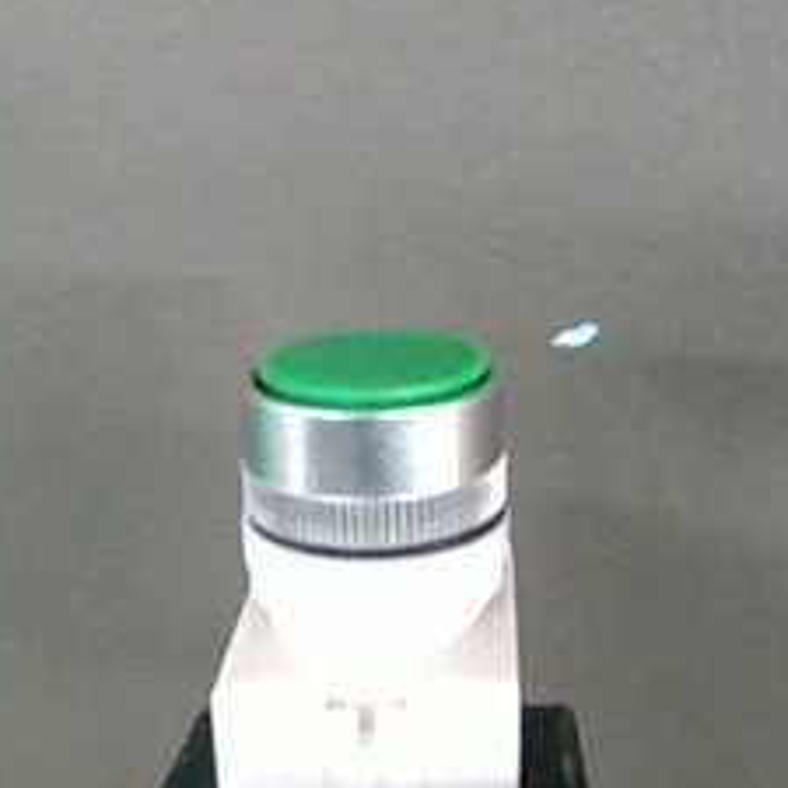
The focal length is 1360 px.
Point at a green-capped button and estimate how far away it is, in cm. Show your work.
Location: (348, 369)
Edges: (257, 369), (488, 369)
Span in pixels = 488 - 257 = 231 px
Actual span ≈ 2.5 cm
Depth = focal length * actual span / span in pixels = 1360 * 2.5 / 231 = 14.7 cm
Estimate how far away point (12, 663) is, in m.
0.254
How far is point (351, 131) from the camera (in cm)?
22.5
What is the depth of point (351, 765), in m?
0.136
